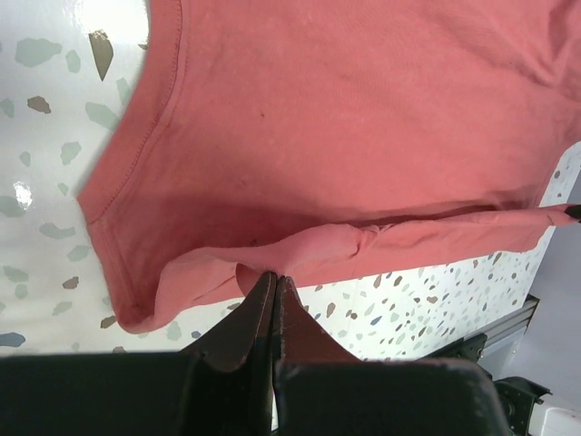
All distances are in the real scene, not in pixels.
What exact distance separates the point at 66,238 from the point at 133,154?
0.071 metres

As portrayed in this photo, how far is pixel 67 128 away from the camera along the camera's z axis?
0.209 metres

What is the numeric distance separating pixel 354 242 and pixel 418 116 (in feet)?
0.471

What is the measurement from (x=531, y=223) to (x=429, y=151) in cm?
23.1

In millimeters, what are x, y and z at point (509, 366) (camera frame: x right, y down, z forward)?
(519, 354, 852)

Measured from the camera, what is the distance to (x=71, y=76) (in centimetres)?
20.0

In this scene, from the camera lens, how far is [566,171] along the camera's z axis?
23.60 inches

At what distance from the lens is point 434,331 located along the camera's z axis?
1.886 feet

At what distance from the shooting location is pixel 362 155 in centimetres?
34.1

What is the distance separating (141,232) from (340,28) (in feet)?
0.717

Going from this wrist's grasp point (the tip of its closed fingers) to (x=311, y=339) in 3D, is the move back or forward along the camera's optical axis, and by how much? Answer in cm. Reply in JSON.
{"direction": "back", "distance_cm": 6.8}

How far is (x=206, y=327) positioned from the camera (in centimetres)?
32.3

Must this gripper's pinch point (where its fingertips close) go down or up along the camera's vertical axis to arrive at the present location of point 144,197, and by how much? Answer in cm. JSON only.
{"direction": "up", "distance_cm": 4.1}

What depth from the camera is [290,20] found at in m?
0.253

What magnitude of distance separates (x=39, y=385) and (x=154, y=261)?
25.4cm

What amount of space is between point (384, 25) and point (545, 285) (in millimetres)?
723

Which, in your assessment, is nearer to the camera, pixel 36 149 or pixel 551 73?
pixel 36 149

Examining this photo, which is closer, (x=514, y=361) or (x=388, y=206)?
(x=388, y=206)

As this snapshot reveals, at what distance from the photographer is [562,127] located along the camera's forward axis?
1.706 ft

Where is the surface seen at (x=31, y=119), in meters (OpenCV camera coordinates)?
(-0.150, -0.058, 0.198)

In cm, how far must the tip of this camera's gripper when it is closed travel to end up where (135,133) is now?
15.0

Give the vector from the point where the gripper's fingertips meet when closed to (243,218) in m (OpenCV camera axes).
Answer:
(-0.036, -0.027, 0.149)

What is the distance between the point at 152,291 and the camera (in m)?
0.275

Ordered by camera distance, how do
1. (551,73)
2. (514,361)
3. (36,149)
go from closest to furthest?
1. (36,149)
2. (551,73)
3. (514,361)

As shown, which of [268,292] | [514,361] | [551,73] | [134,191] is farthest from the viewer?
[514,361]

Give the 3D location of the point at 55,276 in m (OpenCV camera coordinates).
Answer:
(-0.163, 0.038, 0.238)

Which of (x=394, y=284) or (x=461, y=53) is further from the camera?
(x=394, y=284)
